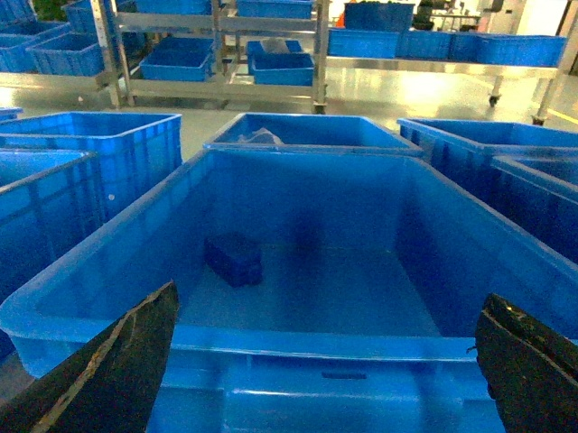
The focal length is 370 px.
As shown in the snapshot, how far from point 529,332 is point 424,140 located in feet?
2.698

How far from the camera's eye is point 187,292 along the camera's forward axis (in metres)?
0.450

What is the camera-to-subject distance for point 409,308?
1.489ft

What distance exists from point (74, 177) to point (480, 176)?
1.961ft

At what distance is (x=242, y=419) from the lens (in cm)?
17.4

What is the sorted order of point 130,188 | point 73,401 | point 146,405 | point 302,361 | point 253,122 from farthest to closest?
point 253,122 → point 130,188 → point 302,361 → point 146,405 → point 73,401

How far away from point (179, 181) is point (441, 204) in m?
0.295

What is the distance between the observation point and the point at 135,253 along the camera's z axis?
0.291m

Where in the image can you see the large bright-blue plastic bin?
[299, 344]

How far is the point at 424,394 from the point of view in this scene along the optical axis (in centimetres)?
16.3

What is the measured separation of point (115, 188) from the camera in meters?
0.642

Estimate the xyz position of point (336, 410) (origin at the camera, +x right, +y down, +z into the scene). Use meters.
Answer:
(0.018, 0.086, 0.168)

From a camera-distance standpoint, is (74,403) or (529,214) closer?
(74,403)

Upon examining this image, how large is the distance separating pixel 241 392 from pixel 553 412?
125mm

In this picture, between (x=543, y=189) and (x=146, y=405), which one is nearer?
(x=146, y=405)

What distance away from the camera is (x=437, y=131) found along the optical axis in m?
0.752

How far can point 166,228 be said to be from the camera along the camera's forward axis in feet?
1.178

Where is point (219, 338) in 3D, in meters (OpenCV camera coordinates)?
(-0.034, 0.049, 0.157)
